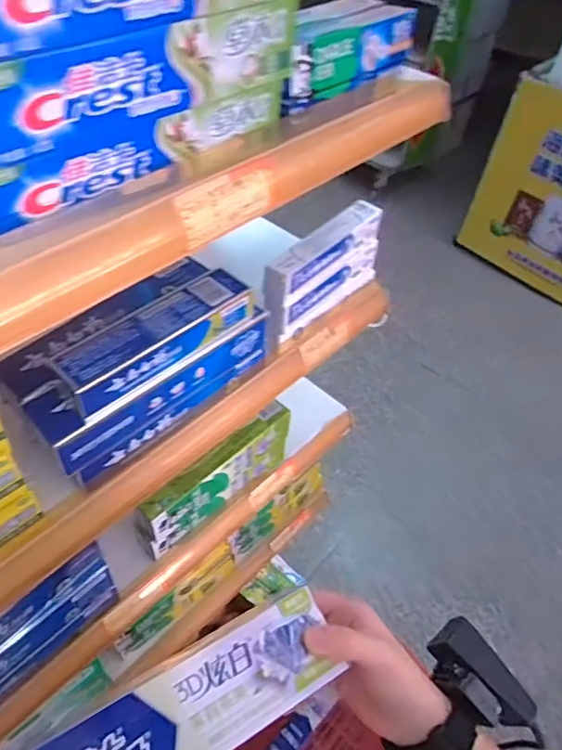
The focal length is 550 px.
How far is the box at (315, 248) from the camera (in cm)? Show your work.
Edges: (263, 297), (382, 213)
True span ≈ 15.8 cm
Span in pixels = √((382 − 263)² + (297 − 213)²) = 146 px
Depth = focal length × true span / span in pixels = 550 × 15.8 / 146 = 59.5 cm
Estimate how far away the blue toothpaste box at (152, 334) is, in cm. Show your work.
Edges: (68, 389), (244, 284)
True span ≈ 17.6 cm
Span in pixels = √((244 − 68)² + (389 − 284)²) = 205 px
Depth = focal length × true span / span in pixels = 550 × 17.6 / 205 = 47.2 cm
